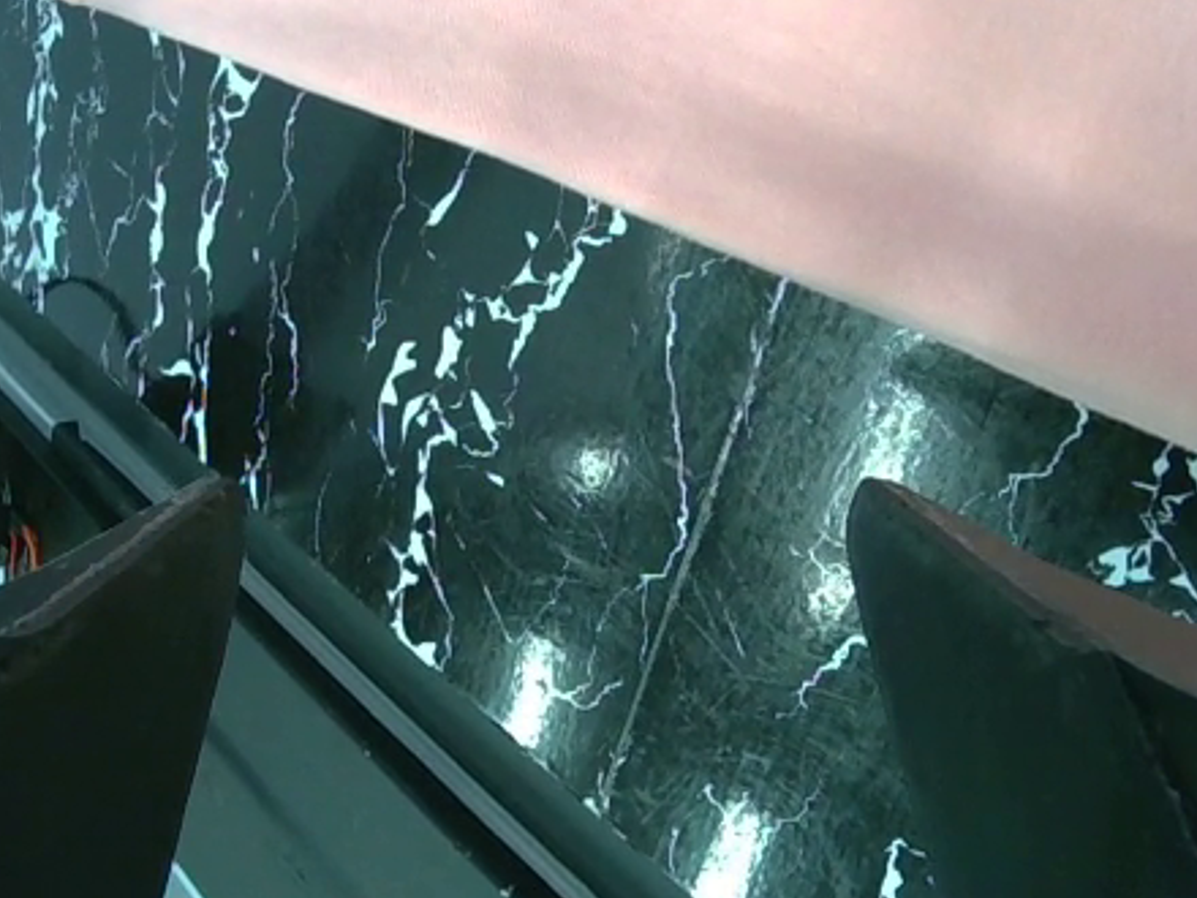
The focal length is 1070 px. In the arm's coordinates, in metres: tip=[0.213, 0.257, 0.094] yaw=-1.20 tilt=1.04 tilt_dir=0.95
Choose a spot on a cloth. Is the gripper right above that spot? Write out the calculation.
Cloth: at (994, 17)
Going straight down, the gripper lands at: (832, 446)
Gap right in the picture ≈ 0.033 m
Gap up in the picture ≈ 0.075 m
Picture right, in the arm's axes = (cos(yaw), sin(yaw)) = (cos(-1.20), sin(-1.20)) = (0.362, -0.932)
Picture up, in the arm's axes = (-sin(yaw), cos(yaw)) = (0.932, 0.362)
Move = gap right × picture right + gap up × picture up = 0.033 × (0.362, -0.932) + 0.075 × (0.932, 0.362) = (0.082, -0.004) m
Goal = tip + move = (0.213, 0.257) + (0.082, -0.004) = (0.295, 0.253) m
Length of the move = √(0.082² + (-0.004)²) = 0.082 m
Lined up (within 0.02 m)? 0.082 ≥ 0.02, so no
